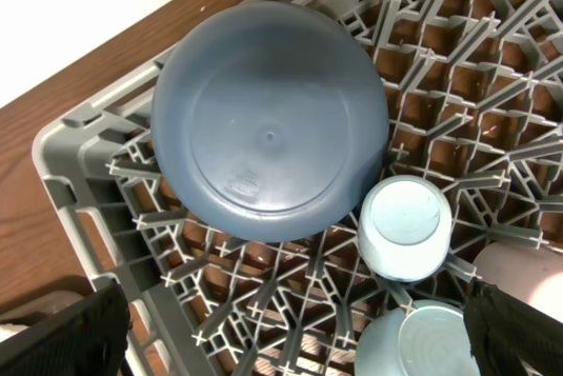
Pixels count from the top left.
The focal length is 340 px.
- hand lateral shift for the grey rack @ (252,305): 3.6 cm left
- fingertips to the small white cup @ (405,214): 15.1 cm
- sensor-to-grey rack distance: 31.6 cm
